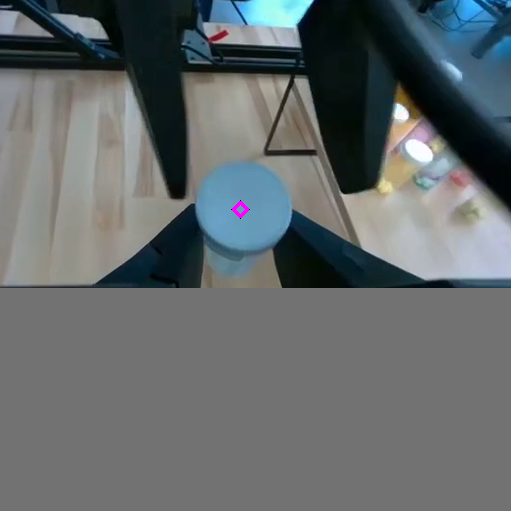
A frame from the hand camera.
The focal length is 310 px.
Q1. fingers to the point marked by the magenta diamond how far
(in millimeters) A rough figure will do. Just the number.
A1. 26

